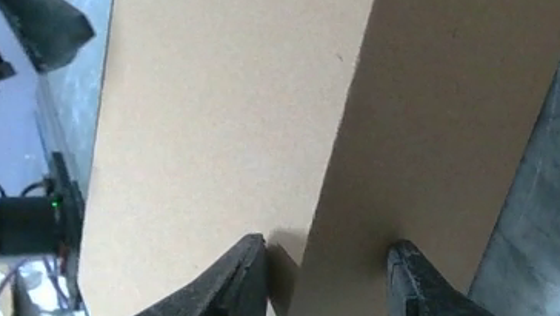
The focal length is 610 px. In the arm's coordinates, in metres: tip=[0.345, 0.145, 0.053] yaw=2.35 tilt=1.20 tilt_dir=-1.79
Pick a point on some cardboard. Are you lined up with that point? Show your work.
Cardboard: at (348, 5)
Where the gripper would land if lowered straight down: (342, 242)
Error right in the picture ≈ 0.022 m
Error up in the picture ≈ 0.050 m
Picture right, in the arm's axes = (cos(yaw), sin(yaw)) = (cos(2.35), sin(2.35)) = (-0.703, 0.711)
Picture up, in the arm's axes = (-sin(yaw), cos(yaw)) = (-0.711, -0.703)
Move = error right * picture right + error up * picture up = 0.022 * (-0.703, 0.711) + 0.050 * (-0.711, -0.703) = (-0.051, -0.020) m
Target = tip + move = (0.345, 0.145) + (-0.051, -0.020) = (0.294, 0.125) m
Distance to move = sqrt((-0.051)^2 + (-0.020)^2) = 0.055 m
Lined up (within 0.02 m)? 0.055 >= 0.02, so no
